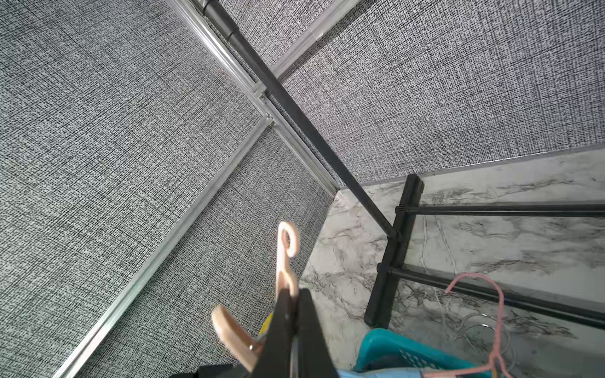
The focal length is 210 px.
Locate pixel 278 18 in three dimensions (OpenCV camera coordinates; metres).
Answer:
(-0.042, -0.389, 0.533)

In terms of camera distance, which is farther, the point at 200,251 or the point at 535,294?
the point at 200,251

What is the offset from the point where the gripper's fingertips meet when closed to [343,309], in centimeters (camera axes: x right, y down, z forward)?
(12.3, 24.5, 43.7)

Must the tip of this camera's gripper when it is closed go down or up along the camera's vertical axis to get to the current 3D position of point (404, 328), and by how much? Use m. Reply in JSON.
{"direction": "down", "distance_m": 0.217}

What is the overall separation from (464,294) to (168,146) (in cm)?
72.5

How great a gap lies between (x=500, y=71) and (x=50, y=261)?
931 millimetres

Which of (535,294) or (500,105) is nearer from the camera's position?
(535,294)

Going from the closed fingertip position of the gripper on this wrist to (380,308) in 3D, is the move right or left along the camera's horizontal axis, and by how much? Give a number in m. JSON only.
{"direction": "right", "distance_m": 0.178}

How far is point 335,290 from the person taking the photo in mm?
582

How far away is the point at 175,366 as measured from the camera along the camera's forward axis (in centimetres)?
51.3

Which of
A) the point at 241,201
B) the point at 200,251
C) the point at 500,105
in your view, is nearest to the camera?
the point at 500,105

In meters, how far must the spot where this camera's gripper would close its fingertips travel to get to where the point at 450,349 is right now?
0.427

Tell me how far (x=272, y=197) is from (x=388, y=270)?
1.377ft

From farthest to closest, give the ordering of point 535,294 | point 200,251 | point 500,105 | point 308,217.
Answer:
point 308,217, point 200,251, point 500,105, point 535,294

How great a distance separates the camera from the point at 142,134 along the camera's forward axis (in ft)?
1.751

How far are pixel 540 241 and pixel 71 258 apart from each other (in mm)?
889

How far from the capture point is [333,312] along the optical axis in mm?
547

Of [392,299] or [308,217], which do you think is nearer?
[392,299]

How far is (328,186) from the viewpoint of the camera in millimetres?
892

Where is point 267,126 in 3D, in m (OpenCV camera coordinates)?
(-0.097, -0.189, 0.747)

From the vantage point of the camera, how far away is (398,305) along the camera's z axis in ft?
1.478

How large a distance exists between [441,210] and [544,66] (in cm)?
29.6

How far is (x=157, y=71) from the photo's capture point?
57.3 centimetres

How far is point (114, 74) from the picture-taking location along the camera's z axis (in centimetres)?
51.3

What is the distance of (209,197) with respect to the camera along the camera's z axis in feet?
1.955

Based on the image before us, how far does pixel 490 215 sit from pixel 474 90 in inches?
9.70

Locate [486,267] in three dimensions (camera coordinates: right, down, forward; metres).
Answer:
(0.359, 0.148, 0.395)
